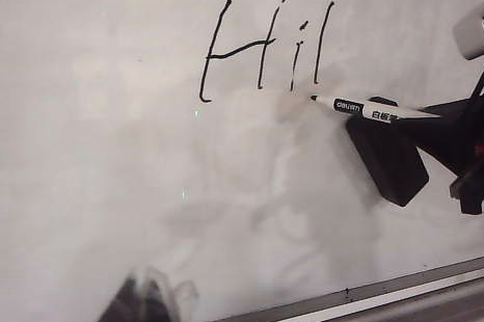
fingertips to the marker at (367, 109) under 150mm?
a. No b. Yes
a
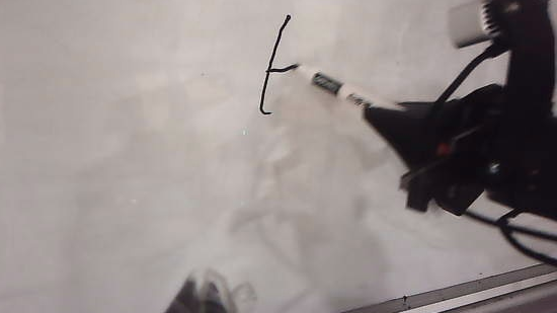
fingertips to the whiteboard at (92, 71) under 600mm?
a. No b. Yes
b
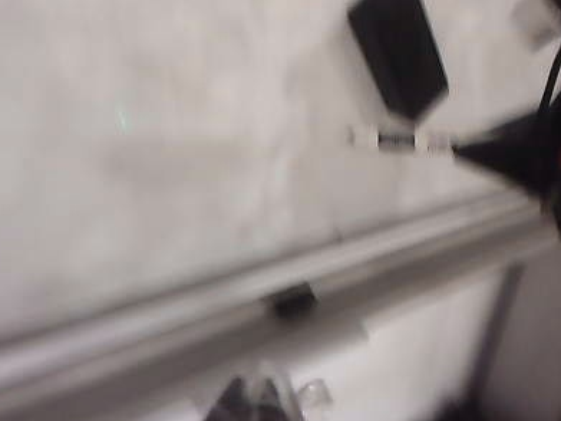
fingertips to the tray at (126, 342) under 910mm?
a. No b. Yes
b
